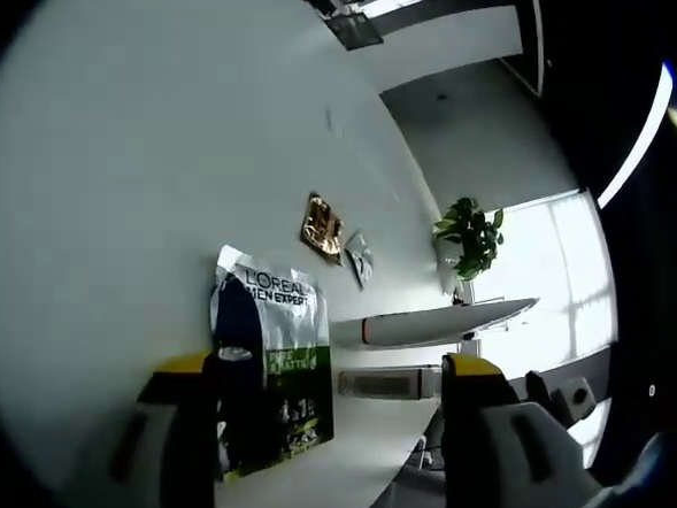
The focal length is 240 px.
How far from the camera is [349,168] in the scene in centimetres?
35.4

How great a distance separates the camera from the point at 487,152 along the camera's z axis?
2.27 m

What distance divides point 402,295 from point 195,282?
39.0 centimetres

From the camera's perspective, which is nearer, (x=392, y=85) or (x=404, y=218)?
(x=404, y=218)

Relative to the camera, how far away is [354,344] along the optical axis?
218mm

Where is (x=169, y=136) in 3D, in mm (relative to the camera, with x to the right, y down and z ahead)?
(-109, -75, 114)

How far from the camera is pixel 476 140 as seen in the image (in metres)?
2.35

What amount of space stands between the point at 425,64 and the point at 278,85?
2806mm

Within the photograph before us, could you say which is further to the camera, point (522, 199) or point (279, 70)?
point (522, 199)

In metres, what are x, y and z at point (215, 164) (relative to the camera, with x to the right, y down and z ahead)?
(-0.087, -0.063, 0.147)

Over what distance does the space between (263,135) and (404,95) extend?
12.096ft

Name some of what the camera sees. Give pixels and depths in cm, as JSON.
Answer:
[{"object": "silver sachet", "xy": [359, 258], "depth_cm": 30.7}, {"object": "gold sachet", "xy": [322, 225], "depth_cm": 24.5}, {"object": "white table", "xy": [132, 179], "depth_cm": 9.2}, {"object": "potted plant", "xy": [469, 235], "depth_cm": 92.9}]

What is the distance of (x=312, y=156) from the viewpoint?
0.26 m

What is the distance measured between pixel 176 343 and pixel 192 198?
8.6 cm

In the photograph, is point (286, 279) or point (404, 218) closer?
point (286, 279)

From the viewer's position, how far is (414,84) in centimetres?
287.0

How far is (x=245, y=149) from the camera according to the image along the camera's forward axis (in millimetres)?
175

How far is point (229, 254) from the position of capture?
0.14m
